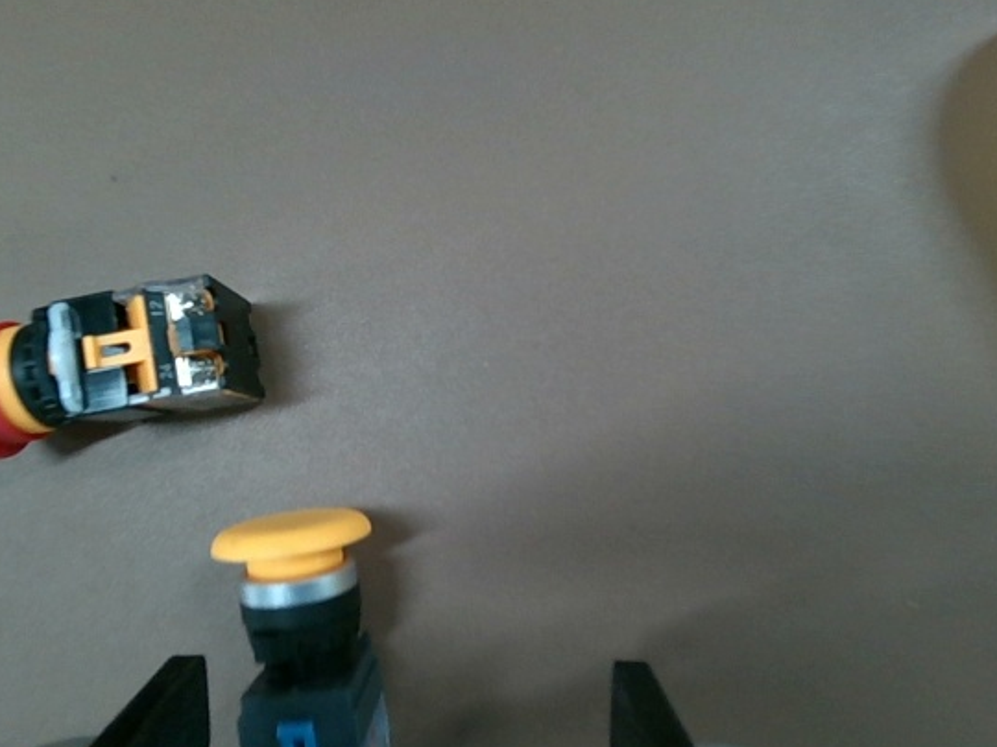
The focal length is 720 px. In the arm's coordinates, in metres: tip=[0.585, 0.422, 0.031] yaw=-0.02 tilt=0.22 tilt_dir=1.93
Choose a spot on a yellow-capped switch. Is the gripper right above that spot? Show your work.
Yellow-capped switch: pixel (301, 668)
Where the gripper would land: (436, 644)
Offset right in the picture: about -0.029 m
Offset up in the picture: about 0.001 m
Picture right, in the arm's axes = (cos(yaw), sin(yaw)) = (cos(-0.02), sin(-0.02)) = (1.000, -0.020)
Picture up, in the arm's axes = (-sin(yaw), cos(yaw)) = (0.020, 1.000)
Move = offset right * picture right + offset up * picture up = -0.029 * (1.000, -0.020) + 0.001 * (0.020, 1.000) = (-0.029, 0.002) m
Target = tip + move = (0.585, 0.422) + (-0.029, 0.002) = (0.556, 0.424) m
Distance to move = sqrt((-0.029)^2 + 0.002^2) = 0.029 m
Lined up (within 0.02 m)? 0.029 >= 0.02, so no
